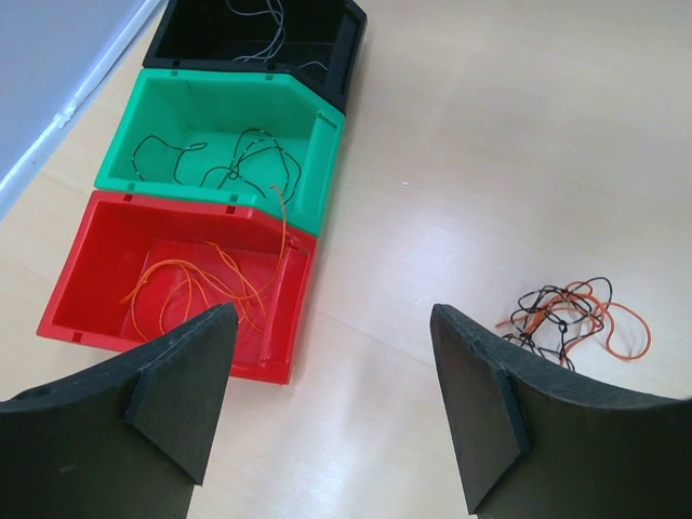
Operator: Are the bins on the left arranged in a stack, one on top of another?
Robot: No, the bins sit side by side in a row.
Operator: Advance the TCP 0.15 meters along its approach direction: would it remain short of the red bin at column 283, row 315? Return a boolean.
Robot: false
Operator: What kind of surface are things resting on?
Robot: They are on a smooth, pale, wood-coloured surface.
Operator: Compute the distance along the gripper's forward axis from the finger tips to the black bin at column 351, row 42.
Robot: That'd be 0.331 meters.
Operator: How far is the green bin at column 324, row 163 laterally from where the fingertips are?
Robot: My estimate is 0.014 meters to the left.
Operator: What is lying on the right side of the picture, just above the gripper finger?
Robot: A tangle of cords
